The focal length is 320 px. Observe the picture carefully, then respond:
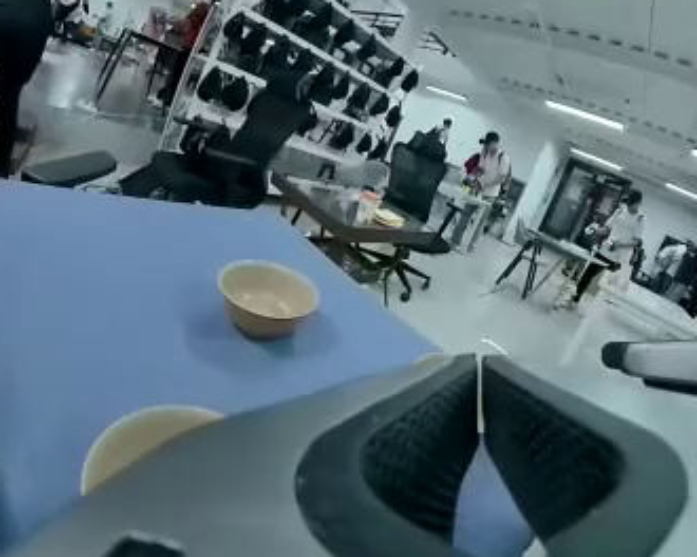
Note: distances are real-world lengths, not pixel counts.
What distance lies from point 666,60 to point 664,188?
2187 mm

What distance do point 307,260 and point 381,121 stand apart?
10.040 feet

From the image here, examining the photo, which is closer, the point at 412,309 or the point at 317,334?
the point at 317,334

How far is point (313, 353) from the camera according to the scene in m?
0.410

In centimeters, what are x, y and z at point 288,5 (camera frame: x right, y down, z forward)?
(-63.2, -198.1, 198.0)

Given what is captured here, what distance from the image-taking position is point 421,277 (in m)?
2.591

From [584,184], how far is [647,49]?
215.3 cm

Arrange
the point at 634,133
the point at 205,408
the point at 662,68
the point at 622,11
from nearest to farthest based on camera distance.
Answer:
the point at 205,408, the point at 622,11, the point at 662,68, the point at 634,133

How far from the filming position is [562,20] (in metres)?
1.929

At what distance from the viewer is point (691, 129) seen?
2.086 m

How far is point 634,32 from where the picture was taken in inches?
56.58

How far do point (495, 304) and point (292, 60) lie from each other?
2741mm

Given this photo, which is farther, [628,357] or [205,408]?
[205,408]

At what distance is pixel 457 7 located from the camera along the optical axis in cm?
281.4

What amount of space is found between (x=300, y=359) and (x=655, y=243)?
4.948m

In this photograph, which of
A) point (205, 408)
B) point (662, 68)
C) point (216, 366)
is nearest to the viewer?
point (205, 408)

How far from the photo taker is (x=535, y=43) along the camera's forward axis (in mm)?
2391

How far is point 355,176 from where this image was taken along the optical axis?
7.904 ft

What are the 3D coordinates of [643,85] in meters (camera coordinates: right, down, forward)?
(3.043, -2.015, 1.977)

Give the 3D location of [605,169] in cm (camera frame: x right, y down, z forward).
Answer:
(345.7, -140.0, 322.0)

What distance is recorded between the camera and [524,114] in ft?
11.513

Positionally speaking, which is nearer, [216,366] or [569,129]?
[216,366]

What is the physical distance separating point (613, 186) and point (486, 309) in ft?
9.073
